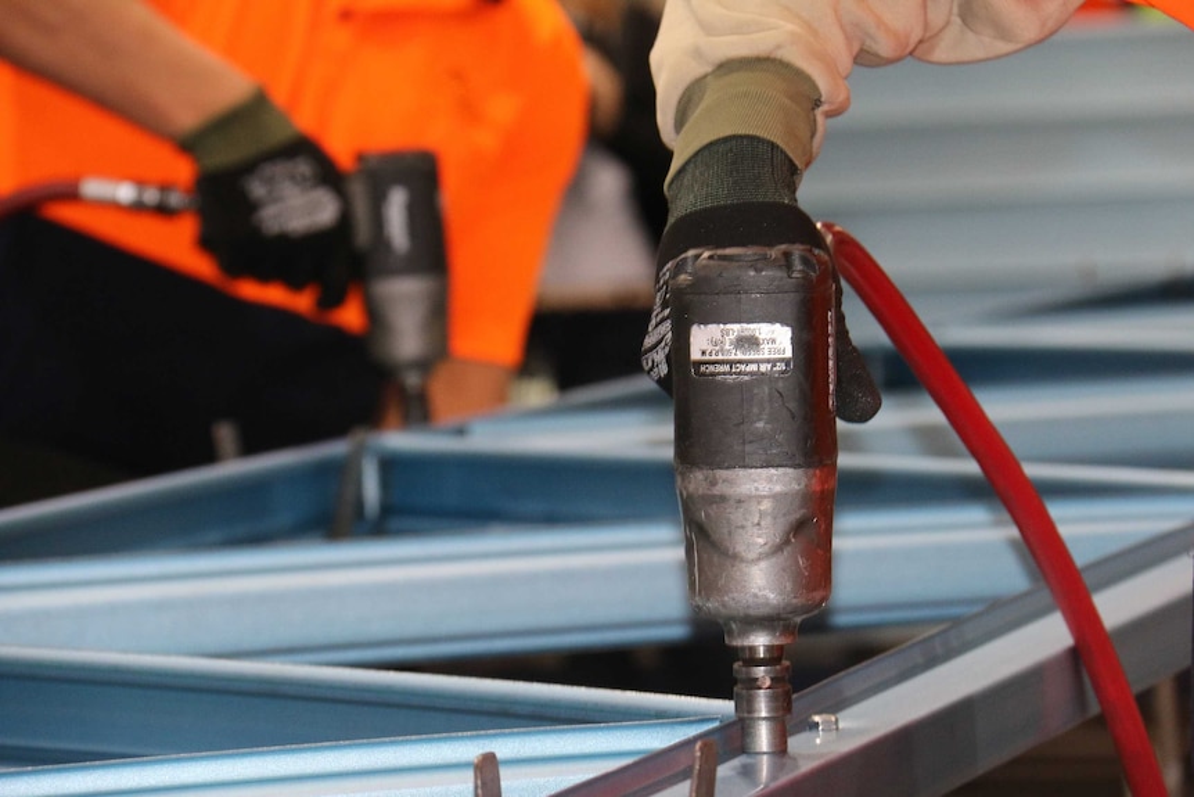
**Question:** Give me the width of the air impact wrench at (756, 456), please. Answer in inches. Number only.
**Answer:** 2.5

**Question:** Roughly how long would you say the wrench label sticker is in inches? Number only.
**Answer:** 1.6

**Question:** What's the physical length of the air impact wrench at (756, 456) in inches? Number only.
**Answer:** 8.1

